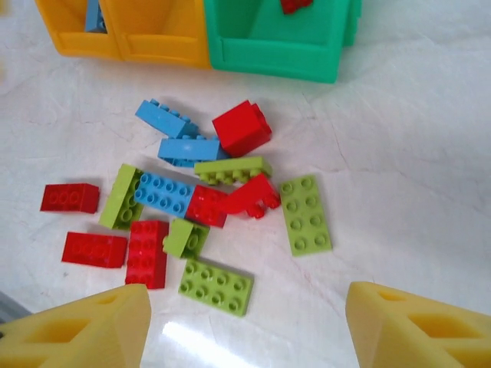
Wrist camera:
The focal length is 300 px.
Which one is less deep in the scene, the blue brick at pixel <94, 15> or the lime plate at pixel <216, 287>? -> the lime plate
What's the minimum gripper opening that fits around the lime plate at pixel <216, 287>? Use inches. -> 1.2 inches
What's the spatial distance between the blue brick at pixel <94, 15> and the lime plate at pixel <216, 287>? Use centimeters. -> 36.5 centimeters
